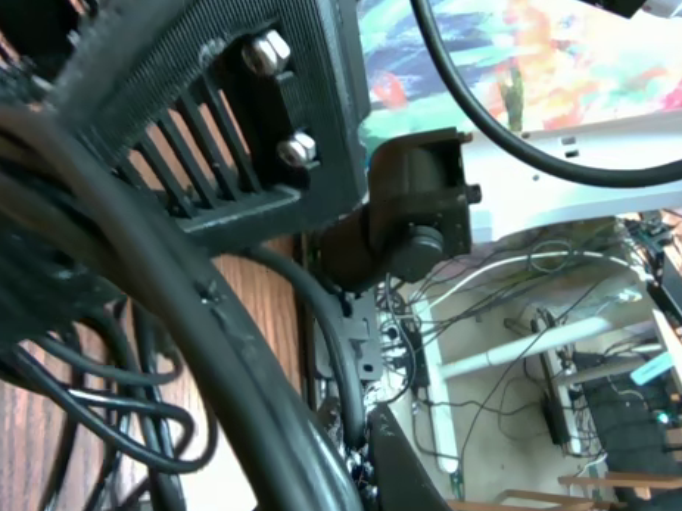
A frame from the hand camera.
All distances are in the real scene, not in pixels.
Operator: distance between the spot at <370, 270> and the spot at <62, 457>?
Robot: ~21.5 centimetres.
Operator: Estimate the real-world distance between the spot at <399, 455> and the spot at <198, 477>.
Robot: ~27.4 centimetres.
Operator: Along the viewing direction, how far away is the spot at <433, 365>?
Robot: ~174.3 centimetres.
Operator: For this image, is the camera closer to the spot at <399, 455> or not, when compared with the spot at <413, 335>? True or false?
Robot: True.
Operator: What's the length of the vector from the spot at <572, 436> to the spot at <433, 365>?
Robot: ~96.6 centimetres.
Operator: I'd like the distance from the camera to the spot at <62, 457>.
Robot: ~26.1 centimetres.
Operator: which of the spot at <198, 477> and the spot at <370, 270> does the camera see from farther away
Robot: The spot at <370, 270>.
